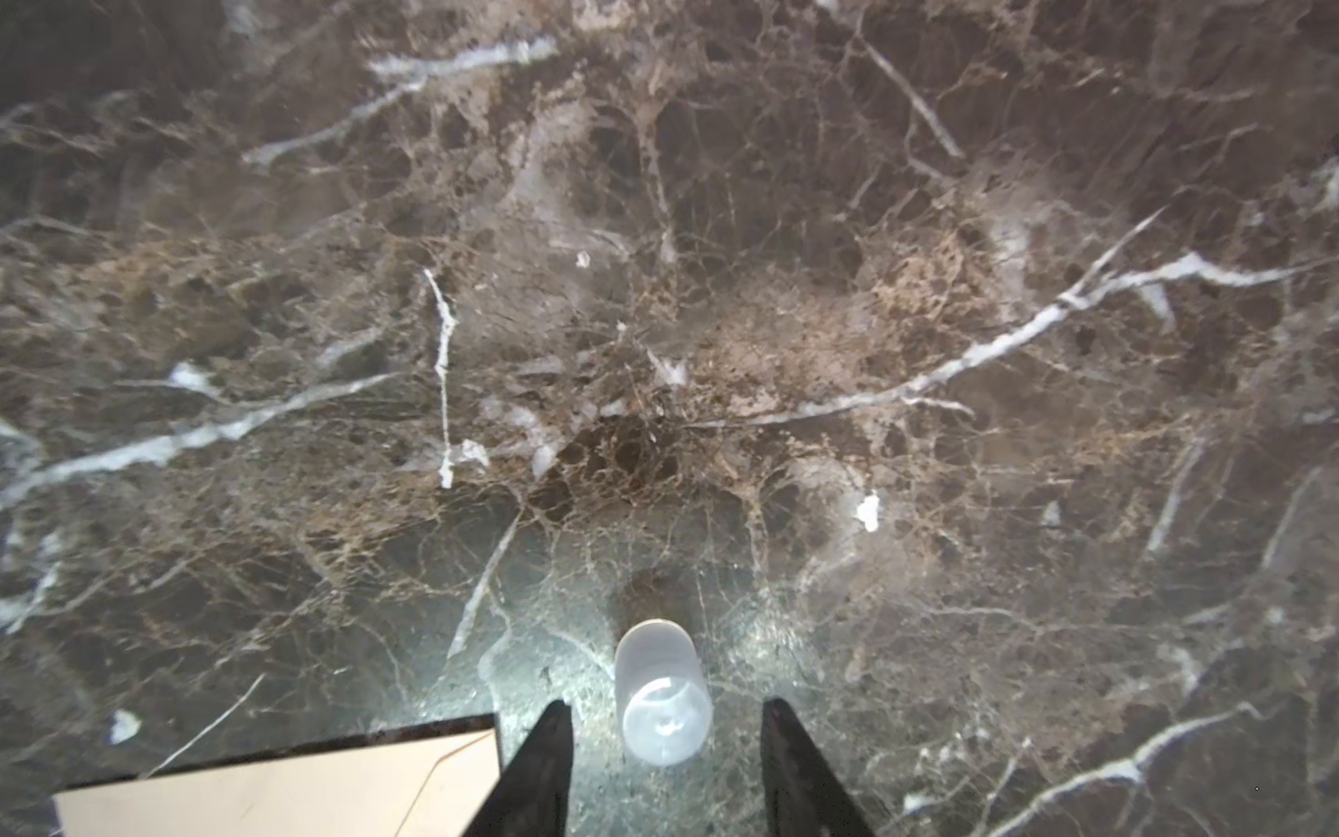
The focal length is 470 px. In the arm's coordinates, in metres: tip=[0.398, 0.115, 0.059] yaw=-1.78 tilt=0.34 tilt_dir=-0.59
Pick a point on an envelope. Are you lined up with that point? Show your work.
Envelope: at (411, 789)
Spot straight below the gripper: (639, 573)
Offset right in the picture: about -0.067 m
Offset up in the picture: about -0.055 m
Picture right, in the arm's axes = (cos(yaw), sin(yaw)) = (cos(-1.78), sin(-1.78)) = (-0.208, -0.978)
Picture up, in the arm's axes = (-sin(yaw), cos(yaw)) = (0.978, -0.208)
Move = offset right * picture right + offset up * picture up = -0.067 * (-0.208, -0.978) + (-0.055) * (0.978, -0.208) = (-0.040, 0.077) m
New position = tip + move = (0.398, 0.115) + (-0.040, 0.077) = (0.358, 0.192) m
Length of the move = sqrt((-0.040)^2 + 0.077^2) = 0.087 m
Lined up (within 0.02 m)? 0.087 >= 0.02, so no
